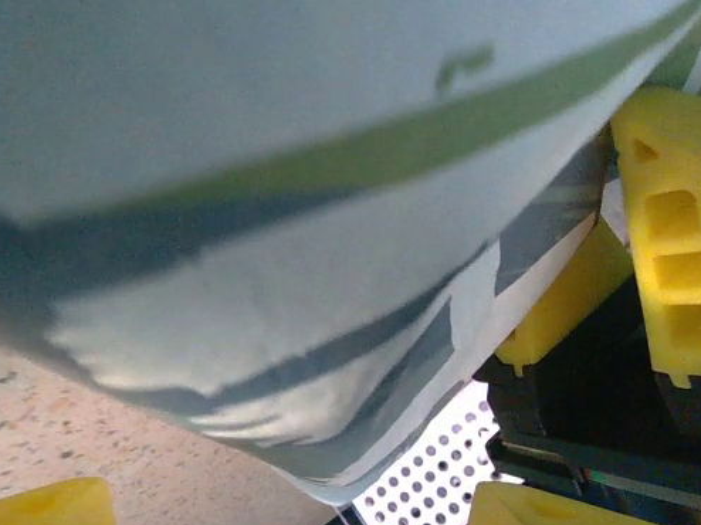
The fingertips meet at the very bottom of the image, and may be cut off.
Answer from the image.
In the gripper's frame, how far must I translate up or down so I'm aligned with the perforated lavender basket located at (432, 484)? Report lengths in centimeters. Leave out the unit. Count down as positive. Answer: 26.4
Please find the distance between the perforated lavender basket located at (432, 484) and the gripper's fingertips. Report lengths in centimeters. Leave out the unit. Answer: 39.7
